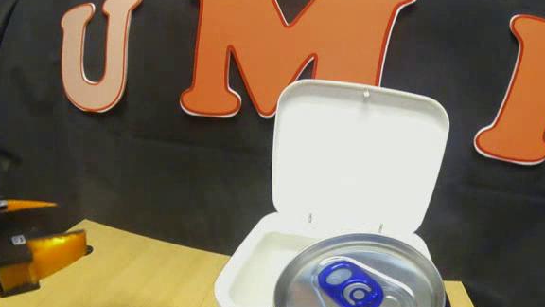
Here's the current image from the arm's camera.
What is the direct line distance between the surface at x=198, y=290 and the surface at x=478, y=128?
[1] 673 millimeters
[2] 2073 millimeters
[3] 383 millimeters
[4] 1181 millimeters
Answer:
1
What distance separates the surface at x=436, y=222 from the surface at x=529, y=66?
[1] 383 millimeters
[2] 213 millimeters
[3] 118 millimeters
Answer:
1
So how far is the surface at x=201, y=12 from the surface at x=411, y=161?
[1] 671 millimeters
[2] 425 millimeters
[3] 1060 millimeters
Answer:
2
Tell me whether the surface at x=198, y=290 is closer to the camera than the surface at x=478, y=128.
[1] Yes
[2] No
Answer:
2
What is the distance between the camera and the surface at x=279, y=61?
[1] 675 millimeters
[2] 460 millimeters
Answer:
2
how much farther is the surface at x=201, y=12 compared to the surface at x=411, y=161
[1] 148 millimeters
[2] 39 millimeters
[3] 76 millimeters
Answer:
1
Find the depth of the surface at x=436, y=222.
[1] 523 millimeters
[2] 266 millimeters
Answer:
1
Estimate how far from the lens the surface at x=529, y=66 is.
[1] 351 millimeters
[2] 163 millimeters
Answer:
1
